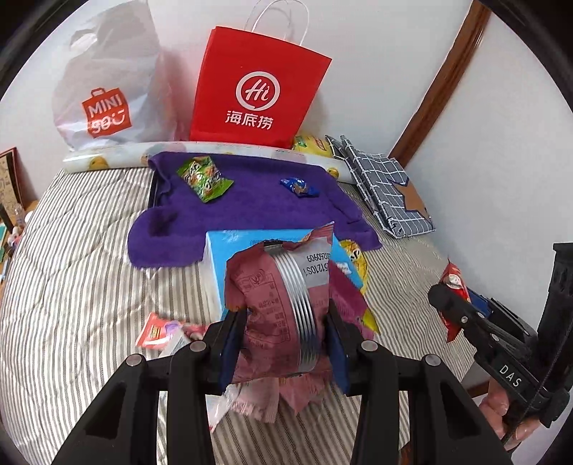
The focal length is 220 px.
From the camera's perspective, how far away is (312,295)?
9.5 centimetres

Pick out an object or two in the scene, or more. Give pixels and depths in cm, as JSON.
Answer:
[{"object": "green snack", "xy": [204, 179], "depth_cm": 29.7}, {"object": "maroon snack packet", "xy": [275, 307], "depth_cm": 9.0}, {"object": "purple towel", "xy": [250, 200], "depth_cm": 34.3}, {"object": "small blue candy", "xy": [299, 186], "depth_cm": 40.0}]

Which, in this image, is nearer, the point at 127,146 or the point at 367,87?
the point at 127,146

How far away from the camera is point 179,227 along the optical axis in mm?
260

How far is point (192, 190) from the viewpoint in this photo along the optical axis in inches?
12.28

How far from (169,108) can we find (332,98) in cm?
41.0

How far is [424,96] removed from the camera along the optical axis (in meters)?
0.495

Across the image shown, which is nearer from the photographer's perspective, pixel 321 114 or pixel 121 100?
pixel 121 100

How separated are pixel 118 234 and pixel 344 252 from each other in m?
0.285

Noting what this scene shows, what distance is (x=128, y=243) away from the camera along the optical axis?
19.8cm

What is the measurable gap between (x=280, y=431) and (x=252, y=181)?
1.211ft

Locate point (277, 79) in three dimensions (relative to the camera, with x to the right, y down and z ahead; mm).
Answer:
(-10, -317, 323)

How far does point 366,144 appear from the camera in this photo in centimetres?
64.2

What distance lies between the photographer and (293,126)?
41.8 cm

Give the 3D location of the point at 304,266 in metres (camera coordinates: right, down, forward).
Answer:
(0.010, 0.008, 0.099)

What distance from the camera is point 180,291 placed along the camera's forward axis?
21.4 cm

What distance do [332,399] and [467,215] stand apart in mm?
639

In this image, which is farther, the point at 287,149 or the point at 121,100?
the point at 287,149
